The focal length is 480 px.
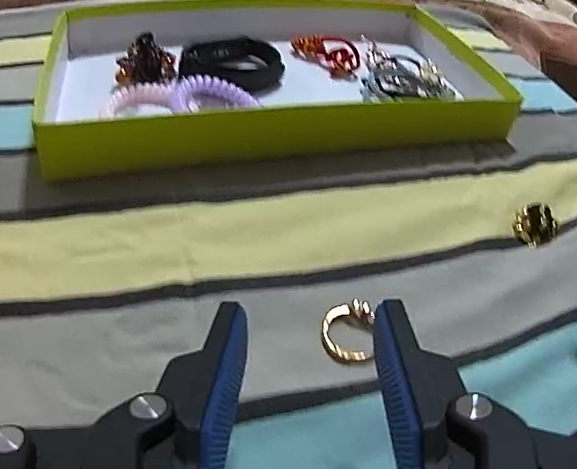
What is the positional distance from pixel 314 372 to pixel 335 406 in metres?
0.015

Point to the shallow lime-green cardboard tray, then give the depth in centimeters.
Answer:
[277,136], 23.1 centimeters

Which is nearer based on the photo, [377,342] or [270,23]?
[377,342]

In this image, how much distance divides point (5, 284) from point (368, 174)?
0.583ft

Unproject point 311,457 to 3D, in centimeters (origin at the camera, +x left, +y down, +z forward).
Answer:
(-0.7, 7.0, 14.0)

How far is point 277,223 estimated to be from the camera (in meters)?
0.210

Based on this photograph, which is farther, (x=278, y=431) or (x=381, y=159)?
(x=381, y=159)

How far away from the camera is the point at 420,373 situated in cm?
9.0

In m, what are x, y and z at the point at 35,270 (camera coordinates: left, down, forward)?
(0.102, 0.016, 0.176)

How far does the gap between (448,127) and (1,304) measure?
24.3 cm

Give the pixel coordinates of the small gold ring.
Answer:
(345, 334)

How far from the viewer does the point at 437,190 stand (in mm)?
239

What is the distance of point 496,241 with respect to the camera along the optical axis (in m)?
0.219

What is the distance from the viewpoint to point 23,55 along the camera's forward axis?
0.297 m

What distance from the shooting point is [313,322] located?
0.176 meters

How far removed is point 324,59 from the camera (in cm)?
31.9

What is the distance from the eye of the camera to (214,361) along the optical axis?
0.315 feet

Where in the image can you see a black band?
(232, 60)

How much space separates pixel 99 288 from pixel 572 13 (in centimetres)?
100.3

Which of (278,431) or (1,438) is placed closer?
(1,438)
